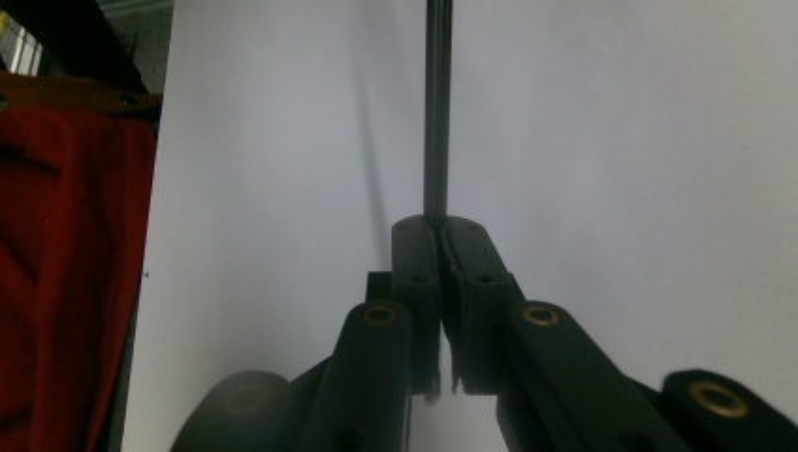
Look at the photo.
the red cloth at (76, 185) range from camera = 23 cm
